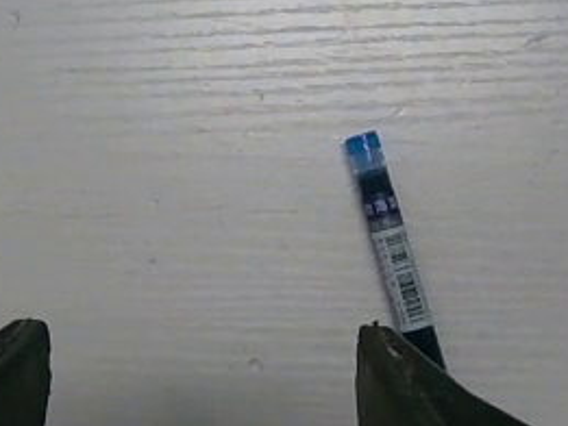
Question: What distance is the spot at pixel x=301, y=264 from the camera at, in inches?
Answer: 9.9in

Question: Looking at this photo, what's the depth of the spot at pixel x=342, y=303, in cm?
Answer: 25.2cm

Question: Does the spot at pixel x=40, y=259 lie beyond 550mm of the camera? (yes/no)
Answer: no

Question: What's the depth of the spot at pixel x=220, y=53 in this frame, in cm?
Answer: 25.1cm

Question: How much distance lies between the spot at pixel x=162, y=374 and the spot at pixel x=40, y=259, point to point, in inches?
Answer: 2.0in

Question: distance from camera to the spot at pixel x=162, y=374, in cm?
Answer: 25.1cm

